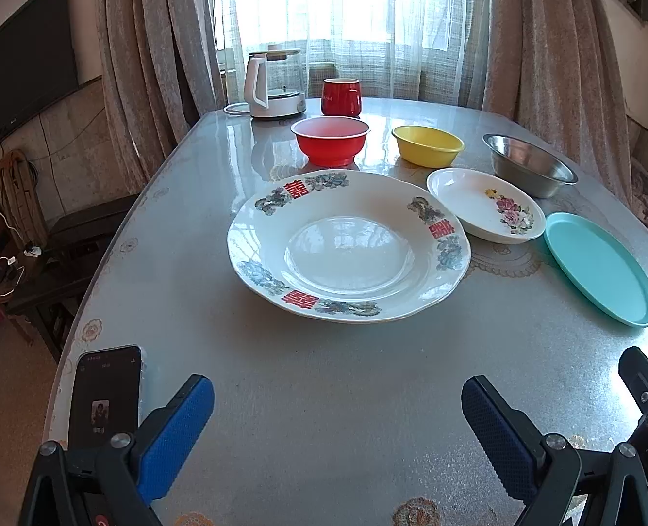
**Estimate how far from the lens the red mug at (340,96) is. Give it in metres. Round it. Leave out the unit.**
0.57

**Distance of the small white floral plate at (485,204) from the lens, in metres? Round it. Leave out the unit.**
0.34

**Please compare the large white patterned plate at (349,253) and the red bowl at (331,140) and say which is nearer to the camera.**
large white patterned plate

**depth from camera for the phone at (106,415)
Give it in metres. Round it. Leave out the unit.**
0.14

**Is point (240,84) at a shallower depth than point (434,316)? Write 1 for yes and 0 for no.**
0

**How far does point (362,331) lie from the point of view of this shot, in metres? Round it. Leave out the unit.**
0.21

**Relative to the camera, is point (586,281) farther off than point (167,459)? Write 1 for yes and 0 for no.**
1

